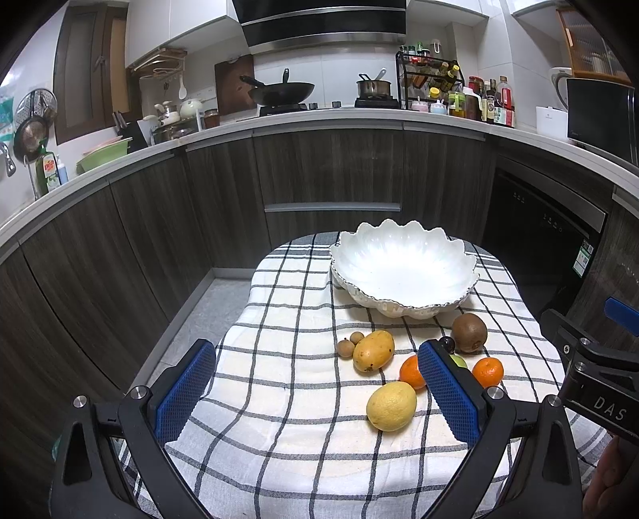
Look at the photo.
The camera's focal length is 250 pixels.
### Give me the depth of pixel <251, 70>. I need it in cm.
107.8 centimeters

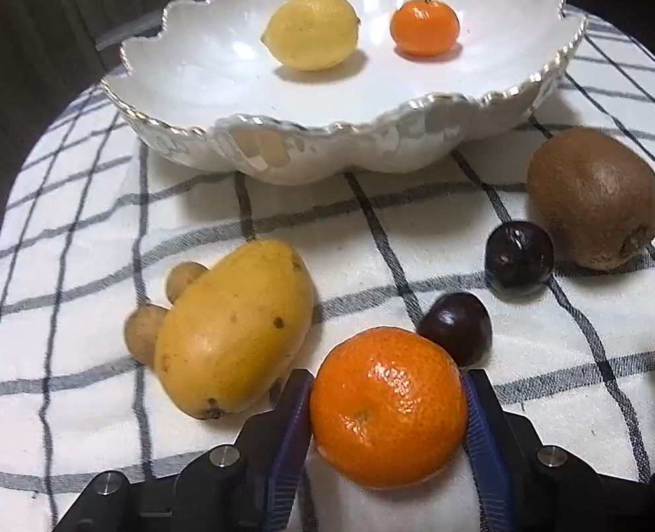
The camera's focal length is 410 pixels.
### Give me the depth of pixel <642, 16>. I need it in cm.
40.7 centimeters

